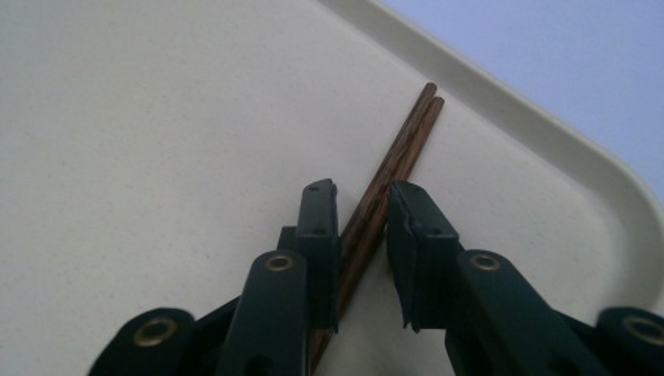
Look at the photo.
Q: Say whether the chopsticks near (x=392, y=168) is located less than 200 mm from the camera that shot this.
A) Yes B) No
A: A)
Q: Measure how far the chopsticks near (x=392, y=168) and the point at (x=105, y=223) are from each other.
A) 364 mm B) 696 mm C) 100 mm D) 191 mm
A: C)
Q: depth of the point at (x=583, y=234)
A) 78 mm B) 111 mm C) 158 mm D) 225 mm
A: B)
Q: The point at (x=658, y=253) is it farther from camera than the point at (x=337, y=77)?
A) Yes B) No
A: B)
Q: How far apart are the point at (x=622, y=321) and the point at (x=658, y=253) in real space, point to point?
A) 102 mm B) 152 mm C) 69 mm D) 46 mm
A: C)
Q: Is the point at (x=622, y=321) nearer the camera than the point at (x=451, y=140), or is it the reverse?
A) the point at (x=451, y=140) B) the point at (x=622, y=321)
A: B)
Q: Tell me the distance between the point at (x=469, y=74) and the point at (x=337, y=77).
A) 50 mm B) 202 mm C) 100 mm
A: A)
